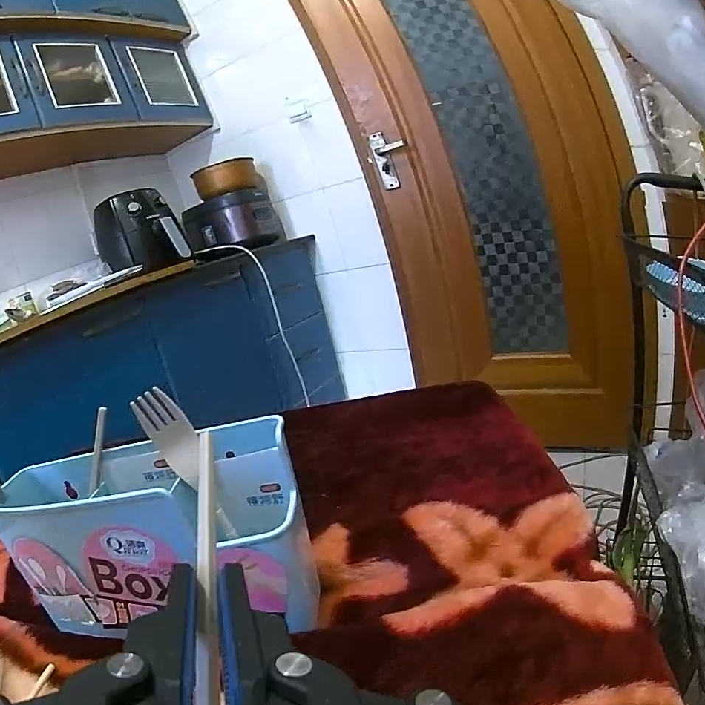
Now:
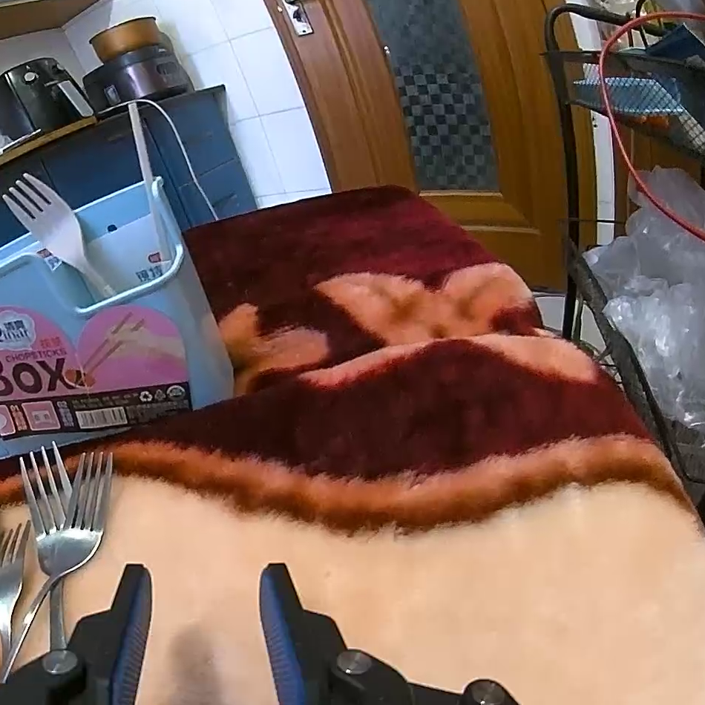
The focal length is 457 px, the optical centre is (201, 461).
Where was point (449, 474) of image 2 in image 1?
out of view
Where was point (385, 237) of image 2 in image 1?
[468, 455]
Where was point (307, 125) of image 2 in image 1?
[391, 283]
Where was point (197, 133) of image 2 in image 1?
[286, 283]
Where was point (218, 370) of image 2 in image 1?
[308, 592]
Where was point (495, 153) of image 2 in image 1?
[565, 312]
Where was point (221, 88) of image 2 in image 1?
[311, 238]
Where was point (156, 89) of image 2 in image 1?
[251, 234]
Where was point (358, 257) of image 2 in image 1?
[444, 479]
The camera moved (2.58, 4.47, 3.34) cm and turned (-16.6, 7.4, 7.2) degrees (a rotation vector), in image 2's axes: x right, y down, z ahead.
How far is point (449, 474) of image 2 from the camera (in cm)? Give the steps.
Match in image 1: out of view, so can't triangulate
Depth by eye ≈ 14.5 cm
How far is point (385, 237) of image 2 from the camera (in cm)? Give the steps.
Match in image 1: (468, 455)
Lens distortion: too large to triangulate
Depth by eye ≈ 29.3 cm
